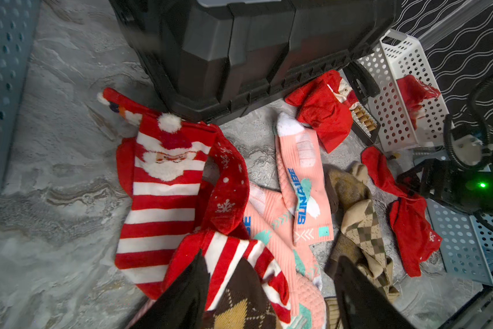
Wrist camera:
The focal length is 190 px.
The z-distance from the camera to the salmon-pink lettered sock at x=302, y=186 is 312 millimetres.
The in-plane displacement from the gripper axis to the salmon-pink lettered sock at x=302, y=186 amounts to 47 millimetres to the right and 90 millimetres down.
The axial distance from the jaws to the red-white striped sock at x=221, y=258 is 71 millimetres.
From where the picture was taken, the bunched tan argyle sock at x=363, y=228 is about 352 millimetres away.
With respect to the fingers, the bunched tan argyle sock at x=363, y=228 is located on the right.
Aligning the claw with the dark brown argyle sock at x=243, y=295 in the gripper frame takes 33 millimetres to the left and 129 millimetres down.
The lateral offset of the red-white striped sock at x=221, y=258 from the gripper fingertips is 52 millimetres to the left.
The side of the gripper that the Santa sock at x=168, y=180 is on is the left.
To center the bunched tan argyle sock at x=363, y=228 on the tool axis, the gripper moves 164 millimetres to the right and 177 millimetres down.
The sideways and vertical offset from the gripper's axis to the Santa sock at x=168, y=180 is 125 millimetres to the left and 38 millimetres down.
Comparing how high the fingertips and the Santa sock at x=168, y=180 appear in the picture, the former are lower.
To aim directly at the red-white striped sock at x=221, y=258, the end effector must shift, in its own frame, down.
